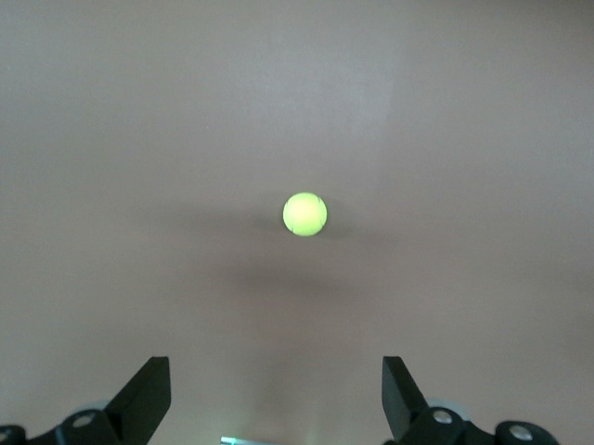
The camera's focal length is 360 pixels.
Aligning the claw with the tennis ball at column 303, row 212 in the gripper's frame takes 1.5 centimetres to the right and 5.1 centimetres up.
